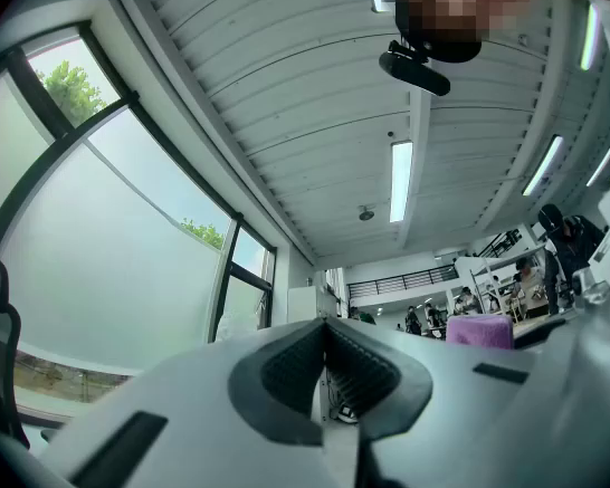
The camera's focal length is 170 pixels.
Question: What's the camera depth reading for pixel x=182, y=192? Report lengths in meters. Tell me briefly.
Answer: Maybe 1.42 m.

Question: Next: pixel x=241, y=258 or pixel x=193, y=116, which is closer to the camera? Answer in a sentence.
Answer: Pixel x=193, y=116 is the nearer one.

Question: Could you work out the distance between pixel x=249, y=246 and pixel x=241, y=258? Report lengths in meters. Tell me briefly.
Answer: roughly 0.26 m

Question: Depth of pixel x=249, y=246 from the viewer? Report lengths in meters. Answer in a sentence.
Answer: It's roughly 2.34 m from the lens.

